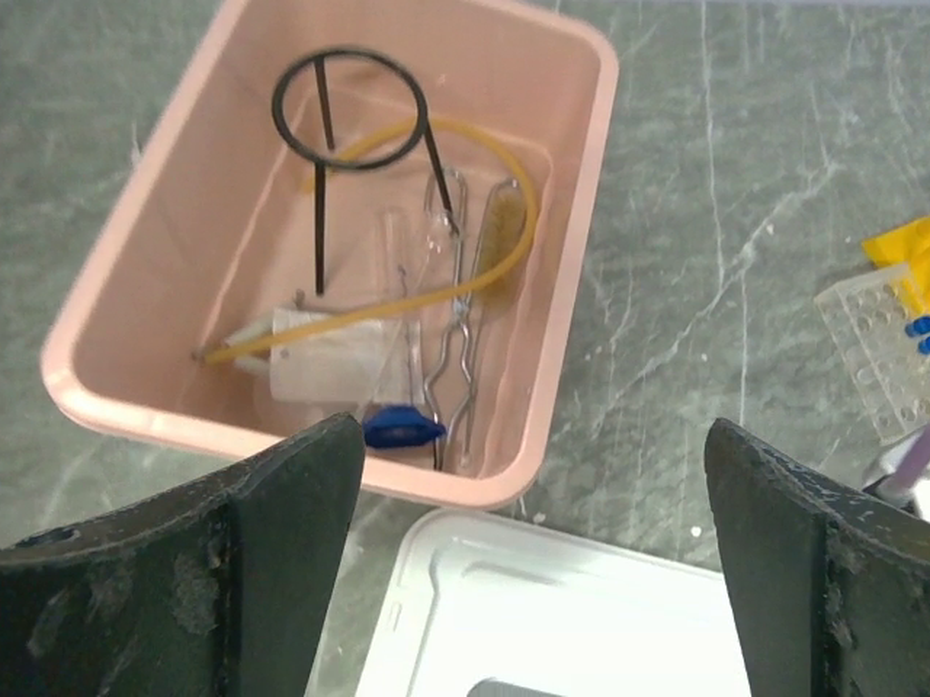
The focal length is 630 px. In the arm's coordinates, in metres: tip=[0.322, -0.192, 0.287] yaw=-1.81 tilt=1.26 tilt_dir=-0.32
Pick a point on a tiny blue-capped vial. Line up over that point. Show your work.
Tiny blue-capped vial: at (920, 327)
Spot straight below the gripper: (468, 500)
Gap right in the picture ≈ 0.311 m
Gap up in the picture ≈ 0.140 m
Picture right, in the arm's axes = (cos(yaw), sin(yaw)) = (cos(-1.81), sin(-1.81)) = (-0.237, -0.972)
Picture up, in the arm's axes = (-sin(yaw), cos(yaw)) = (0.972, -0.237)
Move = gap right * picture right + gap up * picture up = 0.311 * (-0.237, -0.972) + 0.140 * (0.972, -0.237) = (0.062, -0.335) m
Goal = tip + move = (0.322, -0.192) + (0.062, -0.335) = (0.384, -0.527) m
Length of the move = sqrt(0.062^2 + (-0.335)^2) = 0.341 m
Lined up already (within 0.02 m)? 0.341 >= 0.02, so no
